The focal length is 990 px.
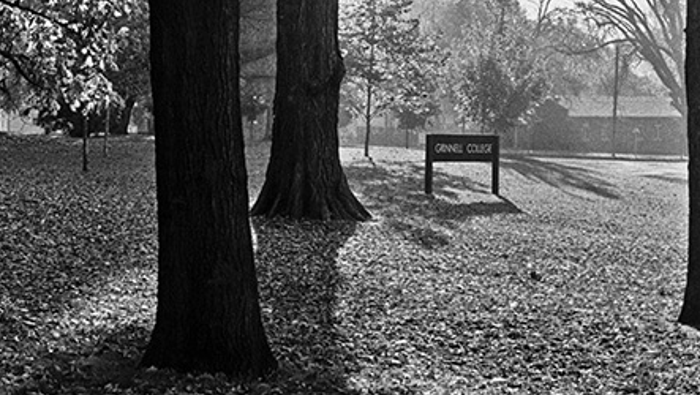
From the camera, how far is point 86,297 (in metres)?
9.18

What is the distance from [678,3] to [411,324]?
5705 centimetres

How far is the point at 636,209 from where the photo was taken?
24.6 meters

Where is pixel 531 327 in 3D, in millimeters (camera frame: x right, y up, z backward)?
(1786, -1282, -9845)

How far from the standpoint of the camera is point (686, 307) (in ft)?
35.3

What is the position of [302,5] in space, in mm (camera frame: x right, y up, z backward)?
(-726, 2941, -14996)

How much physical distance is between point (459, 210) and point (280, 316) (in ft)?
33.4

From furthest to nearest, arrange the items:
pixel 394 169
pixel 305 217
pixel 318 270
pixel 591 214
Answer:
pixel 394 169 → pixel 591 214 → pixel 305 217 → pixel 318 270

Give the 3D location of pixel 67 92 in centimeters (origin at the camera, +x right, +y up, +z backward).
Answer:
(-298, 111, -1023)

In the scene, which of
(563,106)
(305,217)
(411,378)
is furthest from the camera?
(563,106)

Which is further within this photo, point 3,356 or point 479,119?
point 479,119

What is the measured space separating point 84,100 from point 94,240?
8.15 feet

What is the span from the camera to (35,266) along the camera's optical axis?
34.0 feet

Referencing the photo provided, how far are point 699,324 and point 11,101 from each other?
25.4 ft

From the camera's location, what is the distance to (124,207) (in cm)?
1481

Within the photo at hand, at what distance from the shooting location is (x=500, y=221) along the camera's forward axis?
18066mm

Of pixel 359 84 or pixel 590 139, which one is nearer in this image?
pixel 359 84

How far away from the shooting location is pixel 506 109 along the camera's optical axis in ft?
151

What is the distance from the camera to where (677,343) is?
9817mm

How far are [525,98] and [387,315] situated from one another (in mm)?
37734

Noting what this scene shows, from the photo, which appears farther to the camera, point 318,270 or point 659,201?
point 659,201

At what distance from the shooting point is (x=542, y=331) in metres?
9.77

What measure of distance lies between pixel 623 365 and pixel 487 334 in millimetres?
1258
